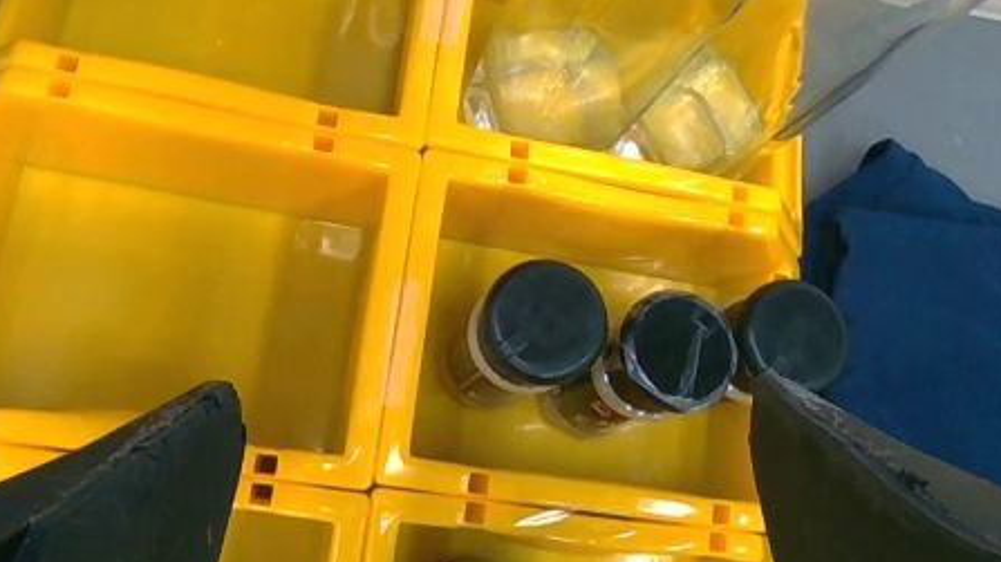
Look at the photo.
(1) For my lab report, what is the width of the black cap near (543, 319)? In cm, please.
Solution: approx. 4.1 cm
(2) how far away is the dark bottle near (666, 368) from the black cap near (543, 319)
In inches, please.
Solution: approx. 1.7 in
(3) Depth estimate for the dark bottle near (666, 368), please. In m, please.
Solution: approx. 0.283 m
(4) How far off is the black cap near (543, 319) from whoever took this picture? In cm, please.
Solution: approx. 27.9 cm
